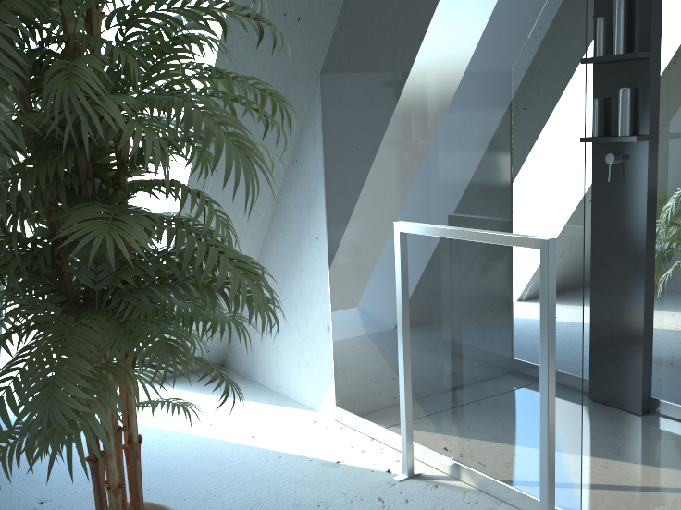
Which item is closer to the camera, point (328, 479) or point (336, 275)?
point (328, 479)

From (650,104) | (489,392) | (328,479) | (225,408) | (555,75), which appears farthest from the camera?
(225,408)

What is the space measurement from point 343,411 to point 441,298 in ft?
2.64

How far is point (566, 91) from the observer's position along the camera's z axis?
85.0 inches

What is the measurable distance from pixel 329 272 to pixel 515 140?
1091 mm

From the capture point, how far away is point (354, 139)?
295 cm

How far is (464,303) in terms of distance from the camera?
258 cm

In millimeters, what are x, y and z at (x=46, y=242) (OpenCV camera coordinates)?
(-625, -27, 1725)

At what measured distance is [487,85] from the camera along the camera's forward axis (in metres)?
2.39

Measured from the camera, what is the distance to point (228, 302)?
161 cm

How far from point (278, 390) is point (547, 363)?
1.75 m

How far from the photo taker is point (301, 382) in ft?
11.5

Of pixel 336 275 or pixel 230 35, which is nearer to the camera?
pixel 230 35

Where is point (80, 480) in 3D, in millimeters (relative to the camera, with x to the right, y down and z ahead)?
(-909, 790, 2806)

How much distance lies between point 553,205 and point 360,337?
107 cm

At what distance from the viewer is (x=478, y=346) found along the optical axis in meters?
2.55

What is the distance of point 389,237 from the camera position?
2.86 m

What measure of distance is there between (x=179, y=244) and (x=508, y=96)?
117 centimetres

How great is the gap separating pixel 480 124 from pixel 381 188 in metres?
0.53

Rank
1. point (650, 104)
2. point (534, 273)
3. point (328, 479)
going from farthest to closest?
point (650, 104)
point (328, 479)
point (534, 273)

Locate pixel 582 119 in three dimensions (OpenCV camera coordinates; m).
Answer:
(0.61, -0.34, 2.13)

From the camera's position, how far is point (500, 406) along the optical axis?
2.51m
